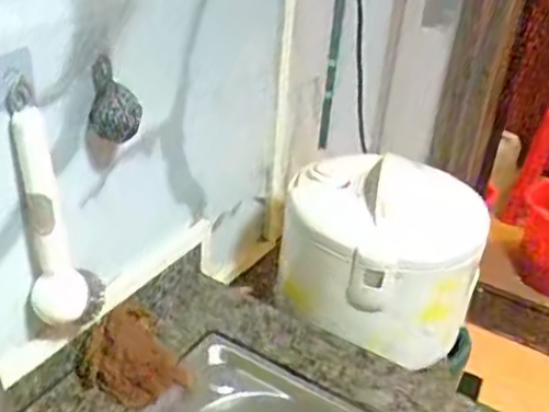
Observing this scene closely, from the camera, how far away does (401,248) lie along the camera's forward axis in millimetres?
1079

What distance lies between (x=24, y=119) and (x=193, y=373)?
0.39 m

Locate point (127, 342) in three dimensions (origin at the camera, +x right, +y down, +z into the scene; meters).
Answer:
(-0.179, 0.166, 0.809)

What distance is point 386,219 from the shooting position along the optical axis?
1.05 metres

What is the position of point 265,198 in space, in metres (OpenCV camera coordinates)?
(-0.016, -0.013, 1.179)

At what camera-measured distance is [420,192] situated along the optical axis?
107.5 cm

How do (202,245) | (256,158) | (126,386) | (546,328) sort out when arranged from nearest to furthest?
(126,386)
(202,245)
(256,158)
(546,328)

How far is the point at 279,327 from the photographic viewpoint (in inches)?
34.78

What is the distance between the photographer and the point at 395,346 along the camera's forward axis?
0.94 m

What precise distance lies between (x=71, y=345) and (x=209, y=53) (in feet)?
1.68

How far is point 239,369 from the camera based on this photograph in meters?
0.85

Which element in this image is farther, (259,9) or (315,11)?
(315,11)

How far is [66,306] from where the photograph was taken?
27.03 inches

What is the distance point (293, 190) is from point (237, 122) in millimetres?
265

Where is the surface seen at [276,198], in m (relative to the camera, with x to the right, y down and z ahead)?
(0.004, -0.013, 1.183)

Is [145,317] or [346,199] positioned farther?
[346,199]

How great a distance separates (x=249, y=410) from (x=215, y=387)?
0.06 meters

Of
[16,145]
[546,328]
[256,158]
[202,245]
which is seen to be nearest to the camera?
[16,145]

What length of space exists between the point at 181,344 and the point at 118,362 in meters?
0.09

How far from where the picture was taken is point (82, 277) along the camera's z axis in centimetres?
69.8

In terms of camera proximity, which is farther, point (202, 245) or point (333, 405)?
point (202, 245)

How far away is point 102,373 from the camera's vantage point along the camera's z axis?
0.78 metres

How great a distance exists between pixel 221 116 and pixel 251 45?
0.19m
